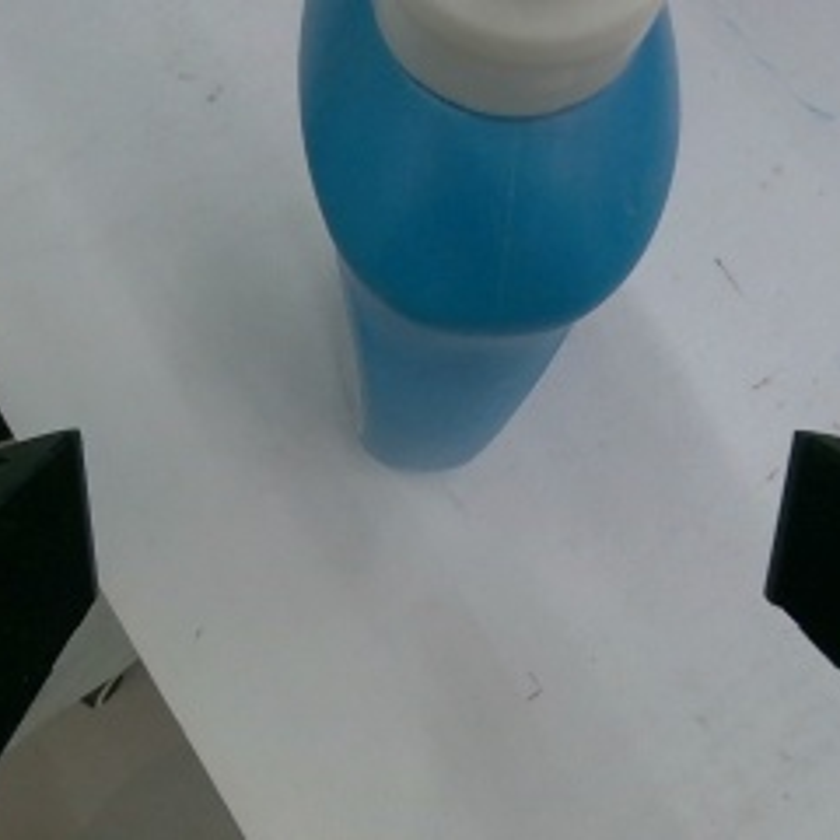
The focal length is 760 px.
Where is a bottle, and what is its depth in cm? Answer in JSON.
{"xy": [491, 106], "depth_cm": 8.6}
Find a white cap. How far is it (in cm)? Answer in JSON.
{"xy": [512, 57], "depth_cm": 7.7}
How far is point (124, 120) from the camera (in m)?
0.278
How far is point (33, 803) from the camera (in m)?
0.849
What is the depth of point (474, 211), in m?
0.095
